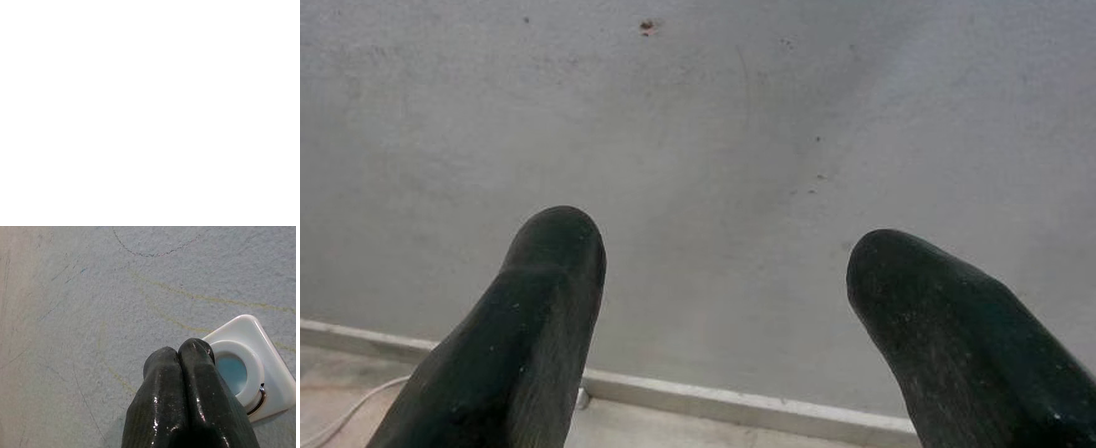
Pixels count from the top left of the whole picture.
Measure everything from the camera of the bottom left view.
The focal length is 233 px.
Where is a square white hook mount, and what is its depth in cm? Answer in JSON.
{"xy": [270, 361], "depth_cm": 8.8}
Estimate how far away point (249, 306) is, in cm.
9.9
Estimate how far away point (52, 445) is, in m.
0.174
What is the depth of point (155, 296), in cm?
13.2
